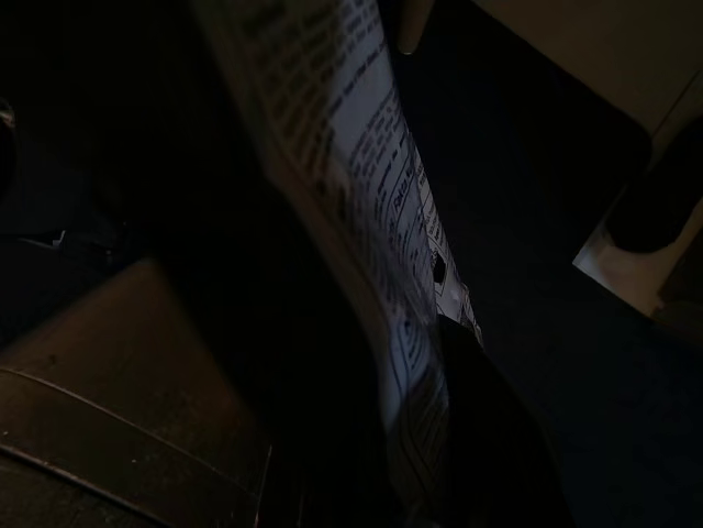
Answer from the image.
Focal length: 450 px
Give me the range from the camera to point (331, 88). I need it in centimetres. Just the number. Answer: 5.2
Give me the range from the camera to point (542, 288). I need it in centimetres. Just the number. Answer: 62.0
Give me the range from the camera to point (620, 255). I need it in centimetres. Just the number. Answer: 60.3
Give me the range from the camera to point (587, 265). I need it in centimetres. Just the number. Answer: 60.8
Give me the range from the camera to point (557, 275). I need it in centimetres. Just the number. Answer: 63.8
